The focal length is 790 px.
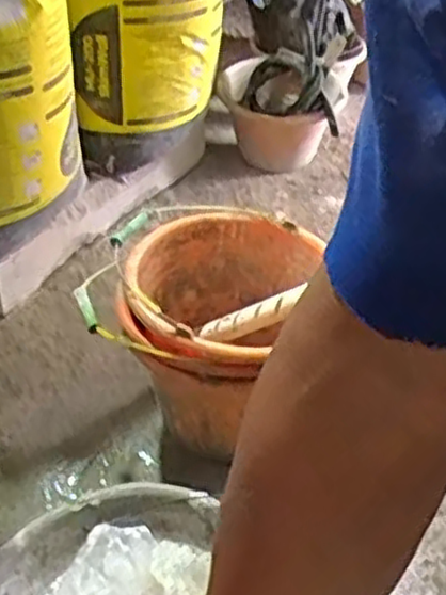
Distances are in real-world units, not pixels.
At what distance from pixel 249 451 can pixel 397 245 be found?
10.9cm

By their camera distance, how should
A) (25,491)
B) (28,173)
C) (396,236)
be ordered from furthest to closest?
(28,173), (25,491), (396,236)

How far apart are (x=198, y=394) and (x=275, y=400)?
64.5 cm

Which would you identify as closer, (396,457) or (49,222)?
(396,457)

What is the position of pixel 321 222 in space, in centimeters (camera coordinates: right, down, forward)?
(19.1, -14.6, 152.5)

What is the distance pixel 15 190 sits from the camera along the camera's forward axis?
1.148 metres

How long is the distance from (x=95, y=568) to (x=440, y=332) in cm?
55.0

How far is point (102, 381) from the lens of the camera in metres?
1.181

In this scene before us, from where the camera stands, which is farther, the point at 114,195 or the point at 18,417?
the point at 114,195

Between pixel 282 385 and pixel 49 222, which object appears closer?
pixel 282 385

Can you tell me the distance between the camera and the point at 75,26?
1.245 meters

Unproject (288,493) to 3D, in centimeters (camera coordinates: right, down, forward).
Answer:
(2.6, 7.8, 31.8)

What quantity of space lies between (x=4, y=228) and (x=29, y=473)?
366 mm

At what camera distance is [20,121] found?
1.087 m

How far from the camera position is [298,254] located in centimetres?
107.0

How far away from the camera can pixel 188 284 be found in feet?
3.707

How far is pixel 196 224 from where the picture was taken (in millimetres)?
1075

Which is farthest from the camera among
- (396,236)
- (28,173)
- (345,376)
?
(28,173)

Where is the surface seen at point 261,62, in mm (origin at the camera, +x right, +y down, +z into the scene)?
(81, -486, 1613)

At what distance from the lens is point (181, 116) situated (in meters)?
1.405

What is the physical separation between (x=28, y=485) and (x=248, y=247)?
0.425 m

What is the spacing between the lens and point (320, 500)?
1.038 ft

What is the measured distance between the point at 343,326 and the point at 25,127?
85.2cm
